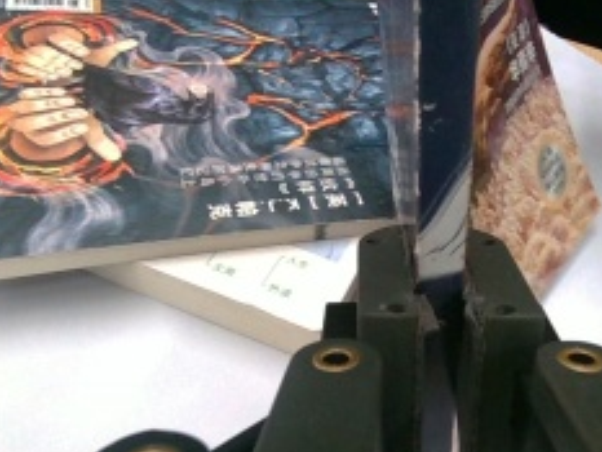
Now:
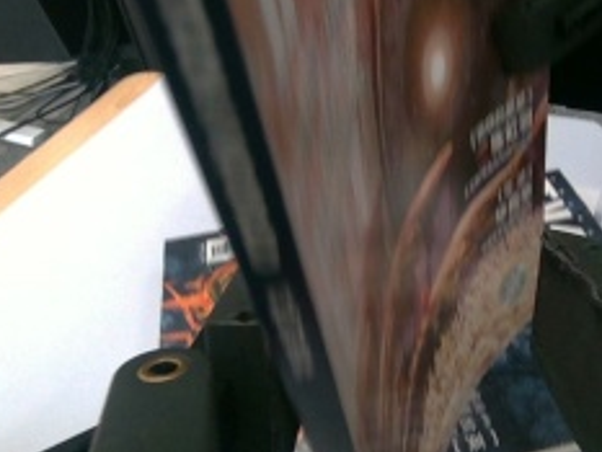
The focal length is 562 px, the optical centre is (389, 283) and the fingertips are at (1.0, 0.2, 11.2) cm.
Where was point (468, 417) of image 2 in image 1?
[329, 178]
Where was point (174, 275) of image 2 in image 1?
out of view
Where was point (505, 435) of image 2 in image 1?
[370, 197]
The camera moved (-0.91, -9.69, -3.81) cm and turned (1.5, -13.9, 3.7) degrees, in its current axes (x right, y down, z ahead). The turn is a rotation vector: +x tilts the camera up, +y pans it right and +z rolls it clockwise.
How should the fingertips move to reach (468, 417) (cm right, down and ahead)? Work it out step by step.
Match in image 1: (329, 178)
Lens distortion: small
Corrected for the turn = (329, 178) rotated by (-1.5, 13.9, -3.7) degrees = (460, 193)
Shift in y = 193 - 417 = -224 px
Pixels from centre = 193 - 283 = -90 px
Depth = (focal length · move down - pixels from centre · move ahead) / shift = (562 · (-9.69) - (-90) · (-3.81)) / (-224) = (-5445.78 - 342.9) / (-224) = -5788.68 / (-224) = 25.8 cm
Right of the camera = (x - centre x) · depth / focal length = (468 - 389) · 25.8 / 562 = 3.6 cm
Down from the camera = (y - centre y) · depth / focal length = (417 - 283) · 25.8 / 562 = 6.2 cm
Offset = (right, down, depth) - fingertips = (3.6, 6.2, 25.8) - (1.0, 0.2, 11.2) = (2.6, 6.0, 14.6) cm
Would closing now pinch that exact spot? no
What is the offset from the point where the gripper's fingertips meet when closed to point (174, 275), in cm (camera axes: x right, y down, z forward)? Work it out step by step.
Match in image 1: out of view, so can't triangulate
Depth ≈ 32.5 cm
Right of the camera = (x - centre x) · depth / focal length = (174 - 389) · 32.5 / 562 = -12.4 cm
Down from the camera = (y - centre y) · depth / focal length = (275 - 283) · 32.5 / 562 = -0.5 cm
Offset = (right, down, depth) - fingertips = (-12.4, -0.5, 32.5) - (1.0, 0.2, 11.2) = (-13.4, -0.7, 21.3) cm
Would closing now pinch that exact spot? no
